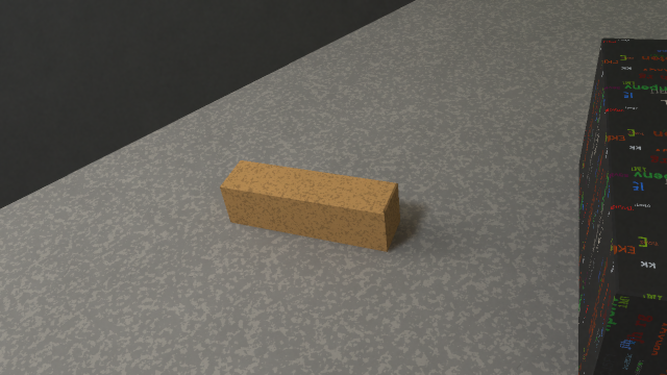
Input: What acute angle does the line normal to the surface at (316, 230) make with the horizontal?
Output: 0 deg.
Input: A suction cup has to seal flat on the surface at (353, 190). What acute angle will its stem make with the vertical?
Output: 0 deg.
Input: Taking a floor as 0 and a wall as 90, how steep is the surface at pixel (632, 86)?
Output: 0 deg.
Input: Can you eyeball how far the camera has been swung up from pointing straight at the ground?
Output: 51 deg.
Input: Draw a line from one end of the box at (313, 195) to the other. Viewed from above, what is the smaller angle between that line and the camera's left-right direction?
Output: 21 deg.
